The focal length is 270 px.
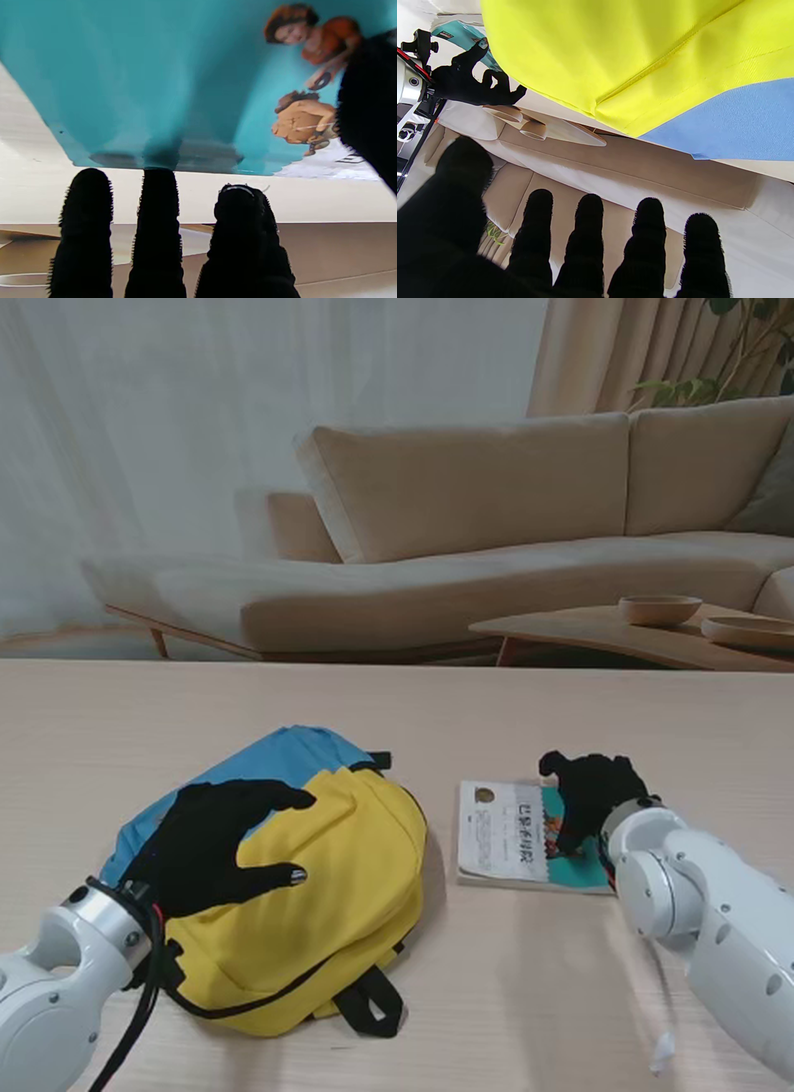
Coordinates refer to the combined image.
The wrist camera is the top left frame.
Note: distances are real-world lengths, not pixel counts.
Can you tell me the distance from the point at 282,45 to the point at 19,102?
96 mm

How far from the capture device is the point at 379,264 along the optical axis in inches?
16.42

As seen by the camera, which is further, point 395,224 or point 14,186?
point 395,224

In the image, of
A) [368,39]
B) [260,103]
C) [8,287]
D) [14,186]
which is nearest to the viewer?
[368,39]

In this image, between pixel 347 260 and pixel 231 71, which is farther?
pixel 347 260

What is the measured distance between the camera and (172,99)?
103mm

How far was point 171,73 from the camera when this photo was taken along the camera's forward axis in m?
0.090

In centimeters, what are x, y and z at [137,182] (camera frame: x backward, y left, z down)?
(-20.8, 4.5, 2.5)

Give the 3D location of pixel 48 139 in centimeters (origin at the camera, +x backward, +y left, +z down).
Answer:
(-13.6, 7.1, -0.5)

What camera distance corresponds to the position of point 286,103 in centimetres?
10.0

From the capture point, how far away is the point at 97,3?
0.227 feet

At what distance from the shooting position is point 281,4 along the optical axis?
65mm

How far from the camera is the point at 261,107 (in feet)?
0.341

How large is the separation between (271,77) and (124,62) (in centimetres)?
4.8

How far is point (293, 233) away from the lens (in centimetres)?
43.2

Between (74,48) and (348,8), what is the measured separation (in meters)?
0.077

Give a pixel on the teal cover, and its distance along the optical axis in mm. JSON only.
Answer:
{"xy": [121, 68], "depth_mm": 90}

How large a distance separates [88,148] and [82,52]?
0.069 meters
